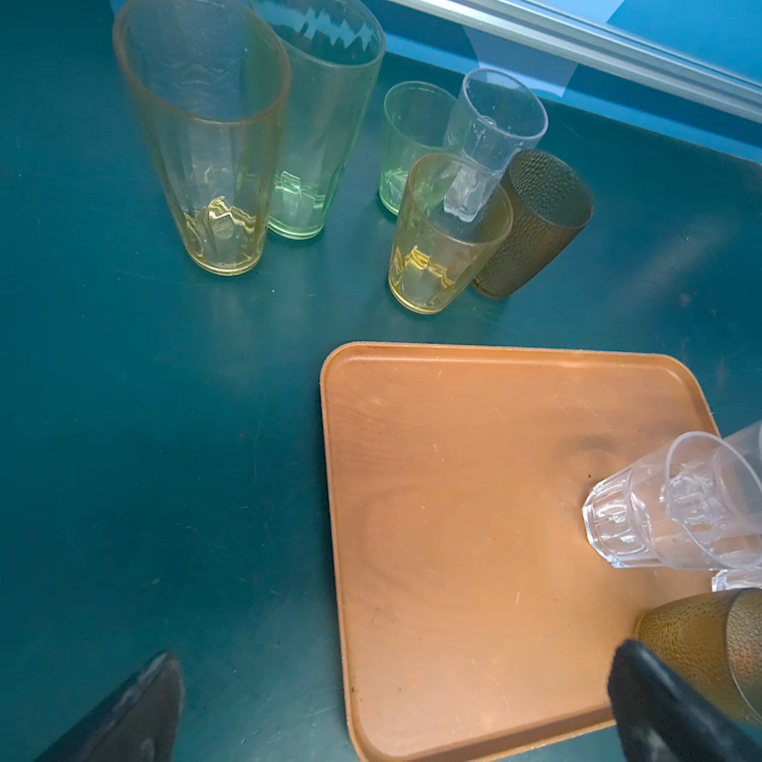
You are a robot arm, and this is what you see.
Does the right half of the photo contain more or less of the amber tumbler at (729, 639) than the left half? more
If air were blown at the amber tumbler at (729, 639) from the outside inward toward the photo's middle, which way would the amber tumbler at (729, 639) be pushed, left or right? left
